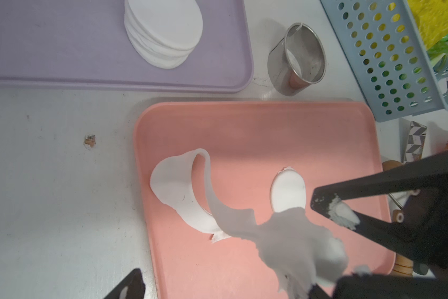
### If the gripper moves 50 centimetres in the direction it points, is it still short of the blue basket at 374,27, or not? Write 1 for yes and 0 for no.
0

### Along the approach vector, what's the offset from the TCP to the purple tray at 52,43?
The purple tray at 52,43: 12.8 centimetres.

### how far to strafe and how far to raise or lower to aim at the purple tray at 52,43
13.6 centimetres to the left and 10.8 centimetres up, roughly.

